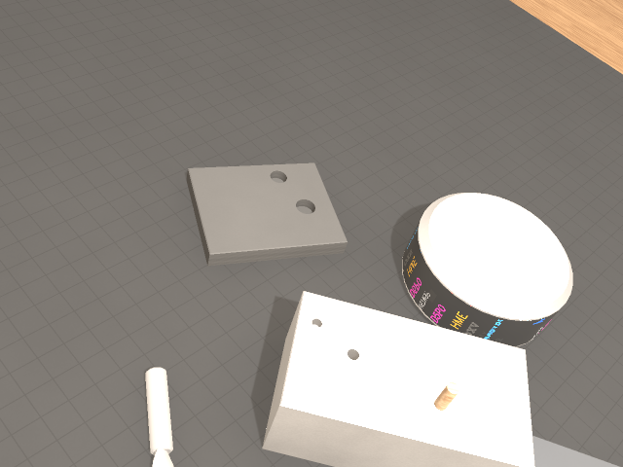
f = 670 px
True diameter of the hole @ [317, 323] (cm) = 0.4 centimeters
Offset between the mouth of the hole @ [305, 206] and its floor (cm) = 0.6 centimeters
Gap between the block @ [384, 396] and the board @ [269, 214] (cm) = 4.8 centimeters
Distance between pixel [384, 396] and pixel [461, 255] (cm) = 9.9 centimeters
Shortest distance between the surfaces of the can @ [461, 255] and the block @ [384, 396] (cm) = 2.2 centimeters
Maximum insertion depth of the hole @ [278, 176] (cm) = 0.6 centimeters
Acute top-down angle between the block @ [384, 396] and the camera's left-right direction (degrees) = 9 degrees
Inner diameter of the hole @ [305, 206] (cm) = 1.1 centimeters
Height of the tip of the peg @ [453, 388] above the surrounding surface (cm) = 1.4 centimeters
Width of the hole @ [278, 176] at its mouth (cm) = 1.0 centimeters
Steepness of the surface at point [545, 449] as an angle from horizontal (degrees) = 0 degrees
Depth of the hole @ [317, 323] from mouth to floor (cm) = 0.4 centimeters
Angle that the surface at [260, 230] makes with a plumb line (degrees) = 90 degrees
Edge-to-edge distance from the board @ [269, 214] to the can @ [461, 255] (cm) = 3.2 centimeters
